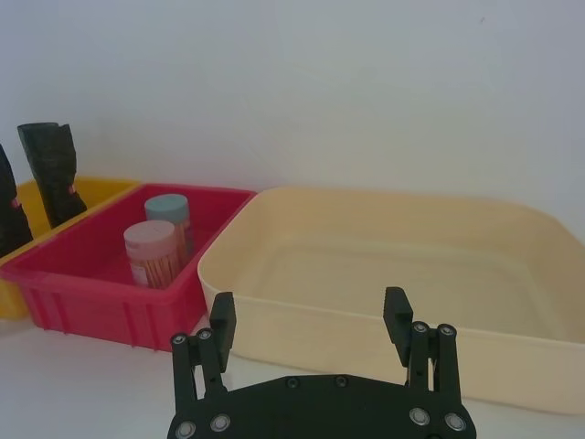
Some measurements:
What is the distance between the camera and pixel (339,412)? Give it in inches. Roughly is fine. Approximately 4 in.
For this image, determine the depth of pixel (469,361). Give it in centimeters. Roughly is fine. Approximately 26 cm.
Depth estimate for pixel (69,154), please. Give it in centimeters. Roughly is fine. Approximately 45 cm.
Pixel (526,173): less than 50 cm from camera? Yes.
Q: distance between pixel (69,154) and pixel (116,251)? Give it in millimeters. Approximately 136 mm.
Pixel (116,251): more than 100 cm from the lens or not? No.
